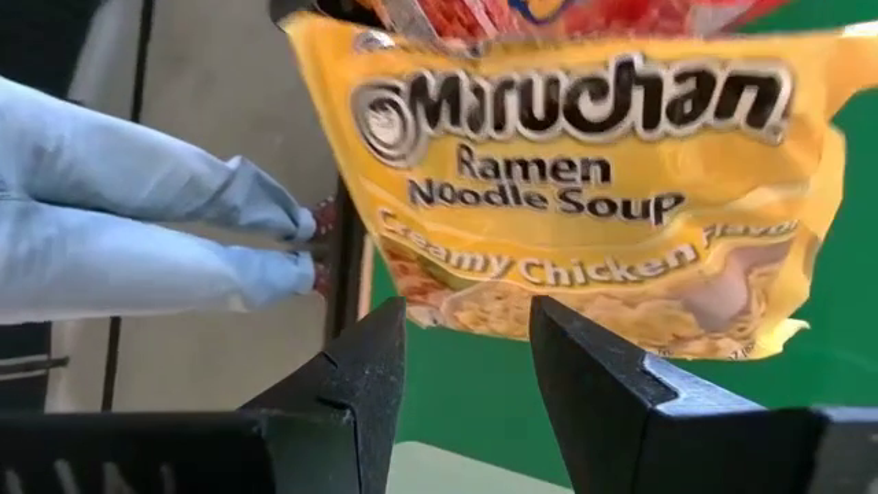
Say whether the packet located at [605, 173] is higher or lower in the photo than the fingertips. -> higher
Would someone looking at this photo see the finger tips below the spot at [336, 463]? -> no
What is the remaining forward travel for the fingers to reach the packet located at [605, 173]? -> about 0.9 cm
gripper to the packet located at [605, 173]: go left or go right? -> right
